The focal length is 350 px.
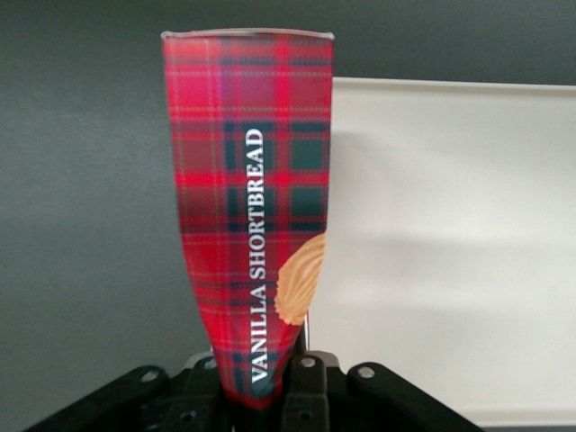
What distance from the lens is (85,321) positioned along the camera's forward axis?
267 millimetres

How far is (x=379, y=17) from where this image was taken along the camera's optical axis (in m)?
0.252

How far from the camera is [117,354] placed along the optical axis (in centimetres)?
27.1

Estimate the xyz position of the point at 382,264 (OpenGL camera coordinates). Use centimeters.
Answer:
(7.1, -3.4, -27.2)

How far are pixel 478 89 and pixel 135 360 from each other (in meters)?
0.335

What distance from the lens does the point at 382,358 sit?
0.281 m

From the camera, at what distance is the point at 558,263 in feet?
0.915

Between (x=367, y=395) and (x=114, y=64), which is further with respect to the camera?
(x=114, y=64)

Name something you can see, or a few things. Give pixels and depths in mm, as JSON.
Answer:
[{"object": "pale tray", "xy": [451, 252], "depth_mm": 274}, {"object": "box", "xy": [252, 216], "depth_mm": 88}]

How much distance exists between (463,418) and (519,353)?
252 mm

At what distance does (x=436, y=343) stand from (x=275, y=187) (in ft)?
0.832

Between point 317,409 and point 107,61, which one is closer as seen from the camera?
point 317,409

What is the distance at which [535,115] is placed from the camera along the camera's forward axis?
265 mm

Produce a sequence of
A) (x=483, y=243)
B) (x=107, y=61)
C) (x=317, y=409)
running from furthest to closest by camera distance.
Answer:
(x=483, y=243) > (x=107, y=61) > (x=317, y=409)

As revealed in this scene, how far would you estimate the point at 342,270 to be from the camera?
0.272 metres

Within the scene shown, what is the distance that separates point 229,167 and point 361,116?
7.86 inches

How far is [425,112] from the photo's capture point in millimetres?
262

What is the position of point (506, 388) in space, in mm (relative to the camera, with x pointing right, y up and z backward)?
(179, -139, -288)
